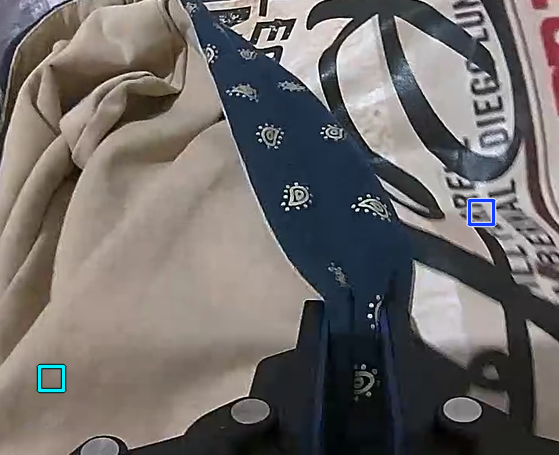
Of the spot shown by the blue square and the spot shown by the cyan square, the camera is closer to the spot shown by the cyan square.
